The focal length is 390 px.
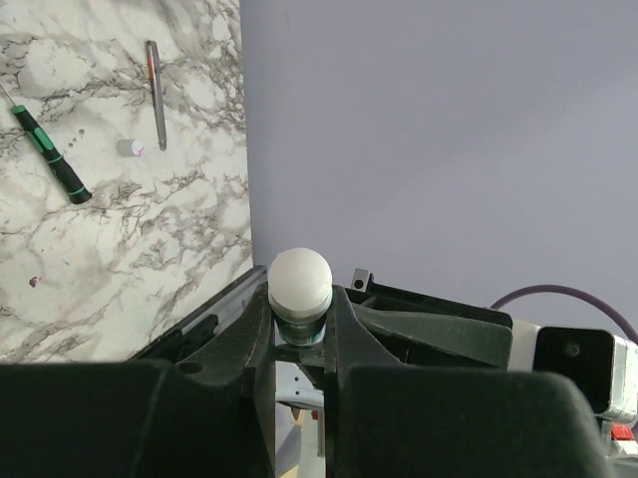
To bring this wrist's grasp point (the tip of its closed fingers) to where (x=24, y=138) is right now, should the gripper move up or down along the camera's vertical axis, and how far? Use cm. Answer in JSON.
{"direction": "up", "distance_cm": 11.2}

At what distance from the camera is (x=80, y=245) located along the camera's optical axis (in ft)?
1.332

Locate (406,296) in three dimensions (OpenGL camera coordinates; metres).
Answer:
(0.051, -0.032, -0.238)

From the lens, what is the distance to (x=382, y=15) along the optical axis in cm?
65.2

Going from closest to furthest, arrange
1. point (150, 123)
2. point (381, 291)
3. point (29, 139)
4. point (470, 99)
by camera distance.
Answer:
1. point (381, 291)
2. point (29, 139)
3. point (150, 123)
4. point (470, 99)

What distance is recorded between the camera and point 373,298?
22.6 centimetres

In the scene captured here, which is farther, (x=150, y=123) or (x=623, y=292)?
(x=623, y=292)

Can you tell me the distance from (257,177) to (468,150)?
40.5 centimetres

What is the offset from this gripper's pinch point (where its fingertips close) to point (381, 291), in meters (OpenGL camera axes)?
(0.044, -0.011, -0.096)

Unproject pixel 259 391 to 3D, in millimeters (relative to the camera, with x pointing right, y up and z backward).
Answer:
(-10, -24, -63)

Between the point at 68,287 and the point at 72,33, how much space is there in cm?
25.2

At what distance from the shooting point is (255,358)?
0.079 metres

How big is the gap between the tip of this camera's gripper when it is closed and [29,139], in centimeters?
34.1

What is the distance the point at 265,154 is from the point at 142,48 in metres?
0.334

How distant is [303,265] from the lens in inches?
4.19

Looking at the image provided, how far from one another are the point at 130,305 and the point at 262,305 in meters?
0.431

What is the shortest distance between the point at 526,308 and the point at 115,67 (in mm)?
753

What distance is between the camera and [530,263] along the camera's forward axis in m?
0.701

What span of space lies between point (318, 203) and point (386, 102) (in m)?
0.228

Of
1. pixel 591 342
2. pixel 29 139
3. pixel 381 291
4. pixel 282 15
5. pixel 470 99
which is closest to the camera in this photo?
pixel 591 342

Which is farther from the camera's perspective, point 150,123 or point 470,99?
point 470,99

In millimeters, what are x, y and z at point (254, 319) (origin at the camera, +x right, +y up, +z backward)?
(-18, -20, -105)

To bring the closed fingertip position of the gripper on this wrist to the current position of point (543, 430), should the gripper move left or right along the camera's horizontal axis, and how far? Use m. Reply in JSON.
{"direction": "right", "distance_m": 0.024}

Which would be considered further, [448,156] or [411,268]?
[411,268]

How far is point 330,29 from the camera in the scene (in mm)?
681

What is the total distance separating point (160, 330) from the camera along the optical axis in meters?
0.543

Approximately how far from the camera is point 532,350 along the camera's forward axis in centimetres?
21.7
